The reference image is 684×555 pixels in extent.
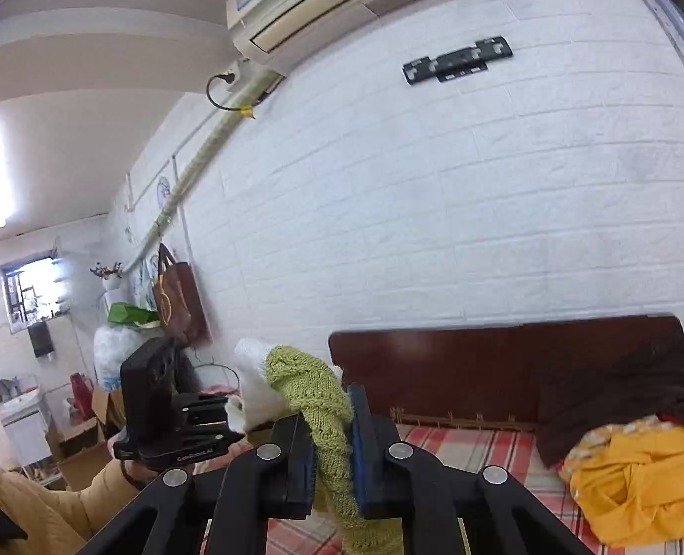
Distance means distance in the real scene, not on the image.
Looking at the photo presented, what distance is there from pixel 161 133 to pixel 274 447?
167.5 centimetres

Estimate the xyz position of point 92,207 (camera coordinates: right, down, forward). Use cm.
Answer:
(-199.4, -63.8, 183.8)

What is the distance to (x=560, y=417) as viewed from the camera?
0.422 meters

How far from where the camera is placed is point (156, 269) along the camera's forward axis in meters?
1.469

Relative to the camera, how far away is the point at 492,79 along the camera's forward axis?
0.469 meters

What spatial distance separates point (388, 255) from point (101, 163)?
1763mm

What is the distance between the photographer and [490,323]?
57.4cm

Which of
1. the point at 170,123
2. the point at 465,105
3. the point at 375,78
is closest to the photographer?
the point at 465,105

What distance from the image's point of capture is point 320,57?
0.677 metres

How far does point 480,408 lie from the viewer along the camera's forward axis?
1.905 feet

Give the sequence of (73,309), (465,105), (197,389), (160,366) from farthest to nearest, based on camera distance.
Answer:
(73,309) → (197,389) → (465,105) → (160,366)

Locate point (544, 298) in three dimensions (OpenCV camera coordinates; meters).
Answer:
(0.391, 0.029, 0.501)

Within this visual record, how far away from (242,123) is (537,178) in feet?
2.828

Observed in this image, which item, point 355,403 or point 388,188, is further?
point 388,188

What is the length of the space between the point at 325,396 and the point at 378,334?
63.6 cm

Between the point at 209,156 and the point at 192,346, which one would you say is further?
the point at 192,346

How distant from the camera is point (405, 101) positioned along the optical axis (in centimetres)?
58.7

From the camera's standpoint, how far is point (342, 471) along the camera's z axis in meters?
0.084

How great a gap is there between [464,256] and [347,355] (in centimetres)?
39.6

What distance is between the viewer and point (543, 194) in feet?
1.541

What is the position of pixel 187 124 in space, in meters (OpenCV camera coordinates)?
(-0.642, -0.674, 1.080)

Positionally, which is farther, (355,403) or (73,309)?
(73,309)

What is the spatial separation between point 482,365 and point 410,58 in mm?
686
